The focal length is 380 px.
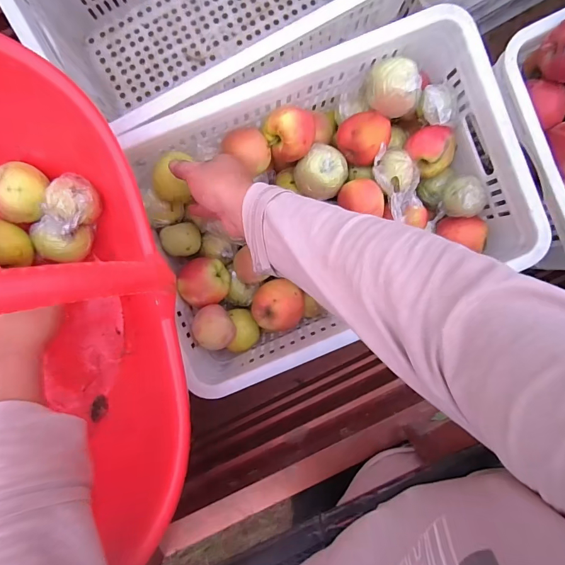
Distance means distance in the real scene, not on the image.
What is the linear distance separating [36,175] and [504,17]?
2.911 ft

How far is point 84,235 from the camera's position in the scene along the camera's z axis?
47.3 cm

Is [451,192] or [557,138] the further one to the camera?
[451,192]

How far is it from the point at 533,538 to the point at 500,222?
18.90 inches

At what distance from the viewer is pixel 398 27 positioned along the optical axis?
19.73 inches

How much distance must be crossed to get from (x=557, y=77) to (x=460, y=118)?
0.398 ft

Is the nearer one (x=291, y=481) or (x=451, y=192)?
(x=291, y=481)

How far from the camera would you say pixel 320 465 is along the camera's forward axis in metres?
0.514

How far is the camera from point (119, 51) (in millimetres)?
751

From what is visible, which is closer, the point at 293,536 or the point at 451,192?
the point at 293,536

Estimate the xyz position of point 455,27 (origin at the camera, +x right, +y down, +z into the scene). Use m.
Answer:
(0.223, -0.328, 0.492)

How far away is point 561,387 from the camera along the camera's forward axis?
17.3 centimetres

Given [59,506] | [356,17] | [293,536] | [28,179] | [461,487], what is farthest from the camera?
[356,17]

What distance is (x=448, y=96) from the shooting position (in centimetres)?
52.8

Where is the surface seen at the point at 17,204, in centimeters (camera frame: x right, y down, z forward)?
(-29.0, -8.5, 42.4)

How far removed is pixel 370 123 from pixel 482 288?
0.387 m

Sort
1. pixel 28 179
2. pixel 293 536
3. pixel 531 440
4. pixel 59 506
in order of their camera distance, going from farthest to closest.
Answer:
pixel 28 179, pixel 293 536, pixel 59 506, pixel 531 440

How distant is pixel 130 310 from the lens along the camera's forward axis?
0.528 metres

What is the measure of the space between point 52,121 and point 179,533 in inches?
21.10

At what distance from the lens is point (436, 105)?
1.740ft

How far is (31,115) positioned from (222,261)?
0.990 ft

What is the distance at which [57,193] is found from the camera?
416 mm

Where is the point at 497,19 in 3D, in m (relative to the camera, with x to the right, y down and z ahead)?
(0.423, -0.516, 0.751)
